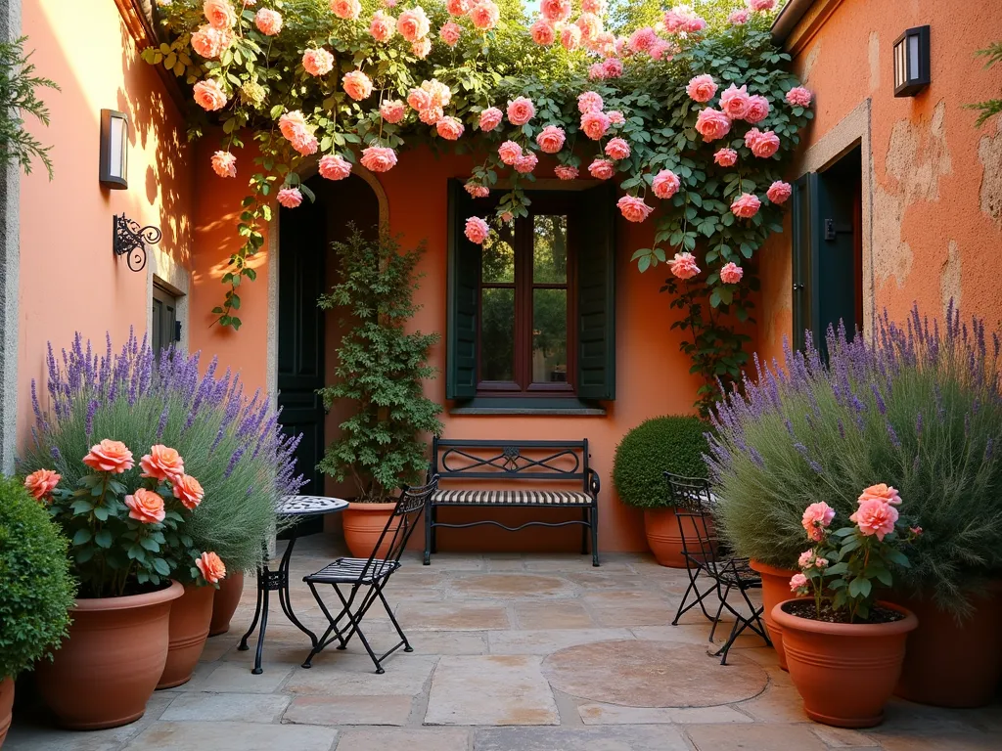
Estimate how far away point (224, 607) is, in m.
4.34
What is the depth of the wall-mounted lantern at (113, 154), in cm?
434.0
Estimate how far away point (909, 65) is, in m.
4.24
